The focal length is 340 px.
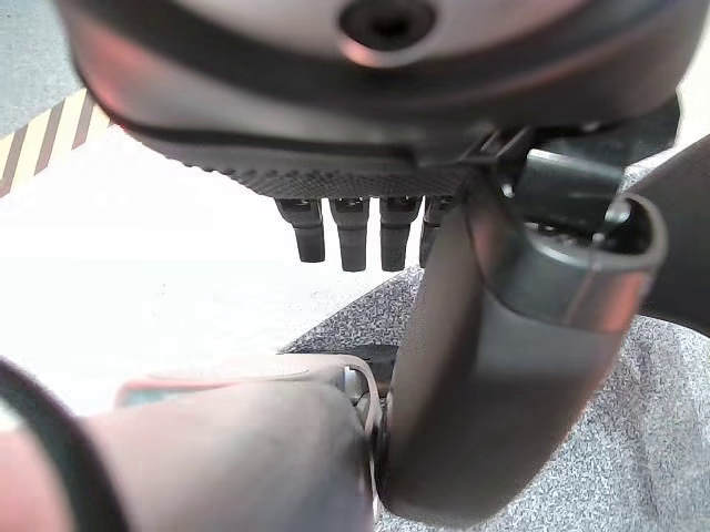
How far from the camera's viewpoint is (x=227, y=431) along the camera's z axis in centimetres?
5.8

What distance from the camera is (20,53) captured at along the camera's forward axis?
0.527 m

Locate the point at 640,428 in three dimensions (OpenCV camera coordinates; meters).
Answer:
(0.406, 0.221, 0.501)

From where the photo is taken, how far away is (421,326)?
81 mm

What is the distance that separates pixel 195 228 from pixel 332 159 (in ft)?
1.651

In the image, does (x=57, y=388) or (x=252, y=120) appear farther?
(x=57, y=388)

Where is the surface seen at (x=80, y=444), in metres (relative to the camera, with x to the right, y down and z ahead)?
(-0.047, 0.026, 0.054)

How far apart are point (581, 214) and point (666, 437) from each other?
66.5 cm

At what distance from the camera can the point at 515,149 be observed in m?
0.054

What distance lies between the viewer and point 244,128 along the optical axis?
0.062 meters

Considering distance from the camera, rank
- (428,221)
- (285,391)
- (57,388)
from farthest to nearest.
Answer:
(57,388), (428,221), (285,391)

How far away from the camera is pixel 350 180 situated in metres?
0.082

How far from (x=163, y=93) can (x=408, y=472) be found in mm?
96

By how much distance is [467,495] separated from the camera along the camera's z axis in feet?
0.265

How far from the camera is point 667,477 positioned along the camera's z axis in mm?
494

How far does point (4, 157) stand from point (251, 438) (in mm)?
727

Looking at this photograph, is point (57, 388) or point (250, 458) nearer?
point (250, 458)

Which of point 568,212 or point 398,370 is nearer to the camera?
point 568,212

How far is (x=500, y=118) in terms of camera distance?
0.052 metres

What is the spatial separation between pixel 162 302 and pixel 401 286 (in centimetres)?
34.5

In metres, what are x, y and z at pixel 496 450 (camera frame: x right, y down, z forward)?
(0.024, 0.032, 0.064)

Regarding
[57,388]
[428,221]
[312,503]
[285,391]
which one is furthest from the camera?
[57,388]

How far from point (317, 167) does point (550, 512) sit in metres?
0.588
